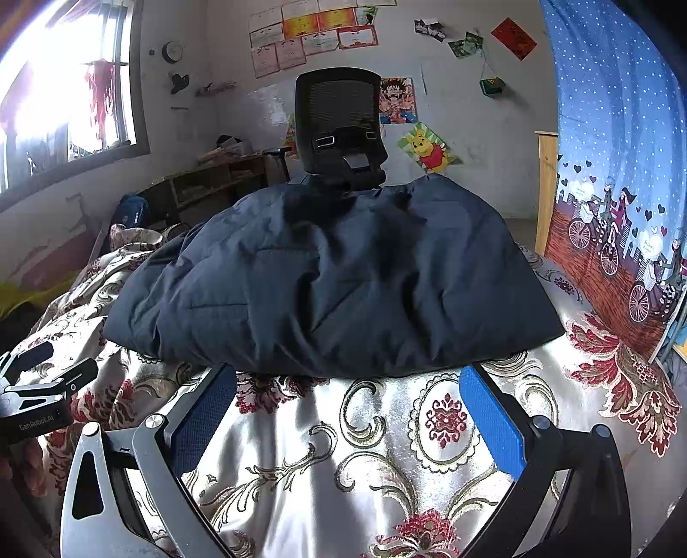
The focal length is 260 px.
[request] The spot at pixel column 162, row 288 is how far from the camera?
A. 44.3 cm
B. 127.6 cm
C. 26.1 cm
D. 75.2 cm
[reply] C
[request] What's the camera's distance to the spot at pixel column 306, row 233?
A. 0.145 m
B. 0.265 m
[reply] B
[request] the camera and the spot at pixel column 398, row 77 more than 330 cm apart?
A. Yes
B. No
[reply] B
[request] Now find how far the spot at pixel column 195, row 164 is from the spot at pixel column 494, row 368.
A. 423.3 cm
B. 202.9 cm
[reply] B
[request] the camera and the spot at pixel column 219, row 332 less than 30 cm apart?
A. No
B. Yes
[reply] B
